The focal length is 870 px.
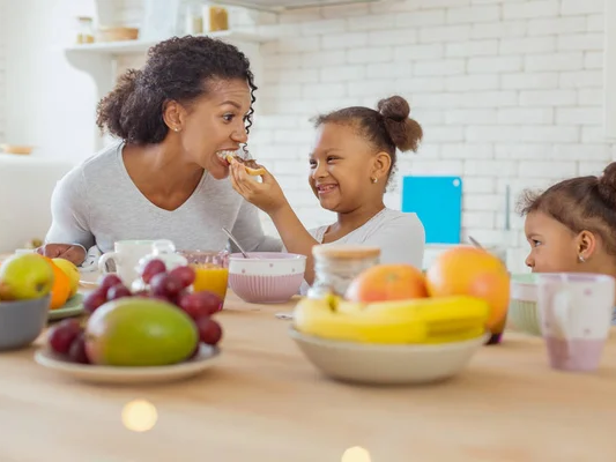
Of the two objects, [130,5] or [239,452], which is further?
[130,5]

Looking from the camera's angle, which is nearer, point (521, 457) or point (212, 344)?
point (521, 457)

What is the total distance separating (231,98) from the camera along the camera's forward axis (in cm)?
258

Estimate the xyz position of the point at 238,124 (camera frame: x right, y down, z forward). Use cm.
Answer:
(-21, -32, 261)

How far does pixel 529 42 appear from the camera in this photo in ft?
12.1

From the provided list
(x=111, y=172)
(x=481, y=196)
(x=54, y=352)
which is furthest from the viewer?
(x=481, y=196)

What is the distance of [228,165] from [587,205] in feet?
3.42

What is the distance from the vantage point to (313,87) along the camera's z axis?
423 centimetres

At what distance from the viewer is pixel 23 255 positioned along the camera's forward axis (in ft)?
3.94

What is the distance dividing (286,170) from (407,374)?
3.40 metres

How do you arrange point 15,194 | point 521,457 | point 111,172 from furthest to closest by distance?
point 15,194 > point 111,172 > point 521,457

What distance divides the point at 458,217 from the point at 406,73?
0.72 m

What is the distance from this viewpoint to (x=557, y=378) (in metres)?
1.06

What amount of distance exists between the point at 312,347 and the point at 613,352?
1.60 ft

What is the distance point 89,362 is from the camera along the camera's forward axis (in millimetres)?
1017

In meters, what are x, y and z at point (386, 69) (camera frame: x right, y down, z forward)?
(0.37, -0.75, 4.03)

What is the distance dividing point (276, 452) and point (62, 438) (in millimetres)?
209

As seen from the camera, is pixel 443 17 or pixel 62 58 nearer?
pixel 443 17

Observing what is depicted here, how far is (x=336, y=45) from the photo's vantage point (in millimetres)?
4163

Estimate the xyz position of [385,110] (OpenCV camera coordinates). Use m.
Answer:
(0.24, -0.37, 2.64)

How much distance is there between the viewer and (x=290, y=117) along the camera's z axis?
4.31 meters

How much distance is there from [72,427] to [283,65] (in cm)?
360

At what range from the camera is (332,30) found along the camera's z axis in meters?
4.17
